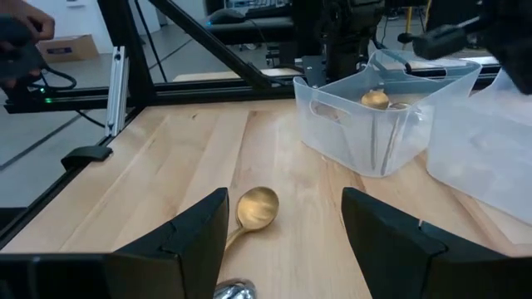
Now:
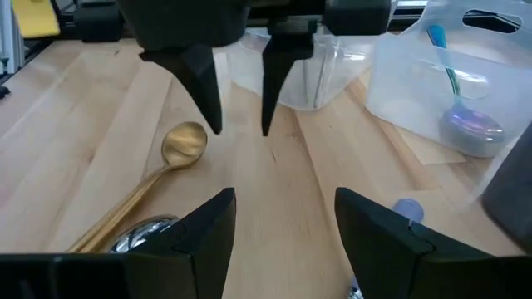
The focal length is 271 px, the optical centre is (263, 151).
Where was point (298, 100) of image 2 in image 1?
[363, 166]
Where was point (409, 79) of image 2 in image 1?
[487, 149]
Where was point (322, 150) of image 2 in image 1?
hidden
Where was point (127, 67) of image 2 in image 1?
[203, 130]
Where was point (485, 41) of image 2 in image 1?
out of view
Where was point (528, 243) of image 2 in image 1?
out of view
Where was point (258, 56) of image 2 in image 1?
[324, 124]
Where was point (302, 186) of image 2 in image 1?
hidden
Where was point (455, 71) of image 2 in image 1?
out of view
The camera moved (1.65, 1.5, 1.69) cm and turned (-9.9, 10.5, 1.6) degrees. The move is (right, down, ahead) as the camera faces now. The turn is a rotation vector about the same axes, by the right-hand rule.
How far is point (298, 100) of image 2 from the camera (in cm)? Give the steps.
In image 1: (363, 166)
Lens distortion: small
With the camera's turn undone = (363, 166) rotated by (9.9, -10.5, -1.6) degrees = (310, 117)
Disparity in y = 117 - 100 = 17 px
Pixels from centre = 117 - 151 = -34 px
Depth = (focal length * move down - pixels from centre * move ahead) / disparity = (271 * 1.5 - (-34) * 1.69) / 17 = (406.5 - (-57.46)) / 17 = 463.96 / 17 = 27.3 cm
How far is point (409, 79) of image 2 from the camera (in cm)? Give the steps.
In image 1: (487, 149)
Lens distortion: small
With the camera's turn undone = (487, 149) rotated by (9.9, -10.5, -1.6) degrees = (416, 100)
Disparity in y = 100 - 79 = 21 px
Pixels from centre = 100 - 151 = -51 px
Depth = (focal length * move down - pixels from centre * move ahead) / disparity = (271 * 1.5 - (-51) * 1.69) / 21 = (406.5 - (-86.19)) / 21 = 492.69 / 21 = 23.5 cm
